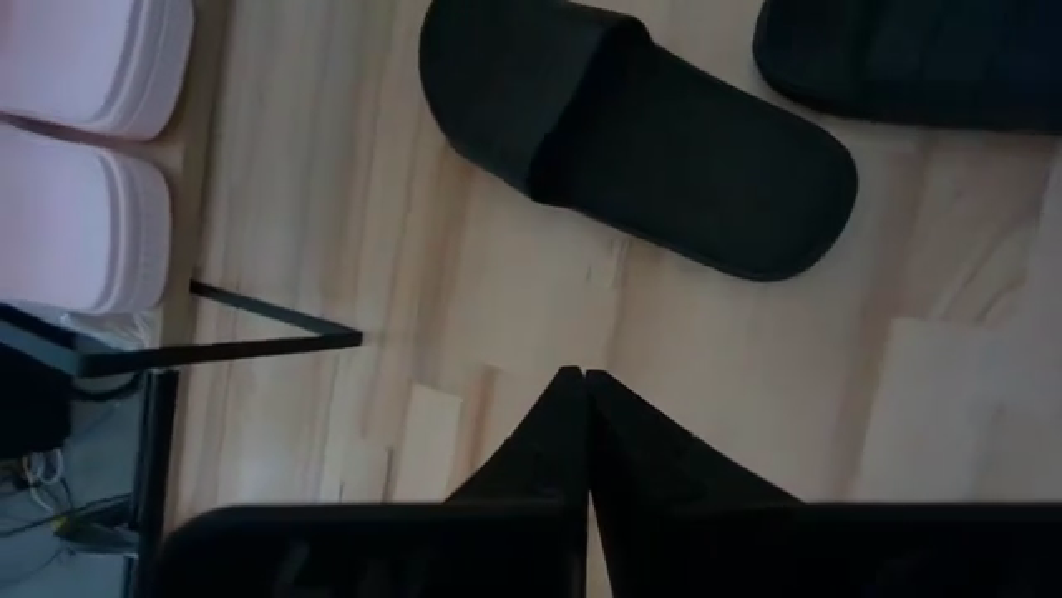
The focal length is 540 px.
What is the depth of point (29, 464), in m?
2.42
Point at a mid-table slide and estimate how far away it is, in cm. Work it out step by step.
Position in the image: (647, 140)
Opposite edges: (420, 46), (851, 210)
Span in the image = √((851 − 420)² + (210 − 46)²) = 461 px
Physical span ≈ 25.9 cm
Distance = focal length × physical span / span in the image = 540 × 25.9 / 461 = 30.3 cm
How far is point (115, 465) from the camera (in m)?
2.14
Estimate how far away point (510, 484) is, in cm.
6.2
